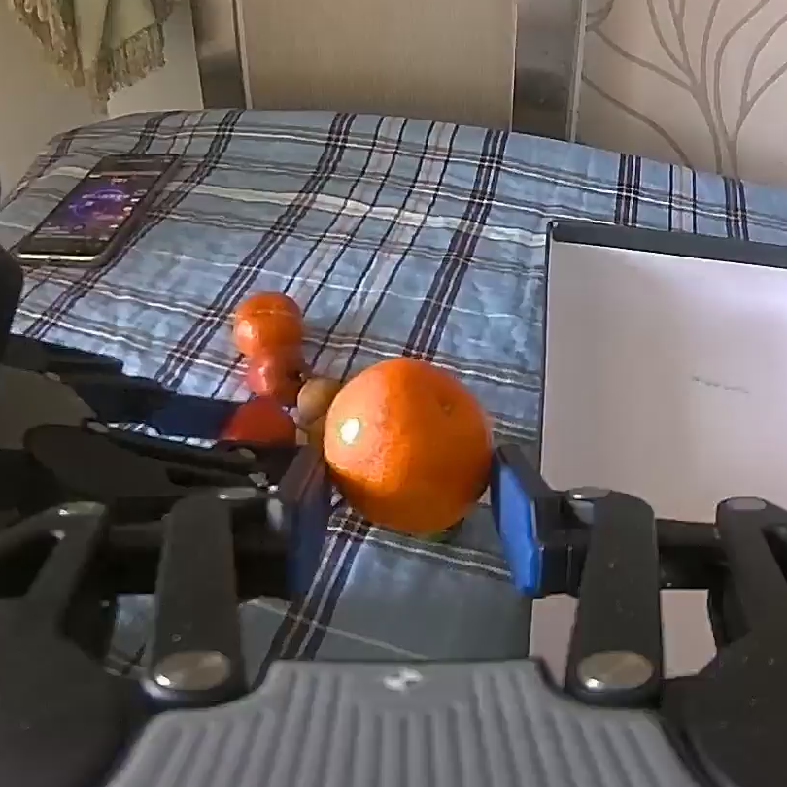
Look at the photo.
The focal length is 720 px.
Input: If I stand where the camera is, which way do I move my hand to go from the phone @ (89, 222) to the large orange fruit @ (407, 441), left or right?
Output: Right
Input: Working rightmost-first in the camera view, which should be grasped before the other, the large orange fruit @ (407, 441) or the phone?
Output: The large orange fruit
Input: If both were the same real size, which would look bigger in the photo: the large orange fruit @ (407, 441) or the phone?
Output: The large orange fruit
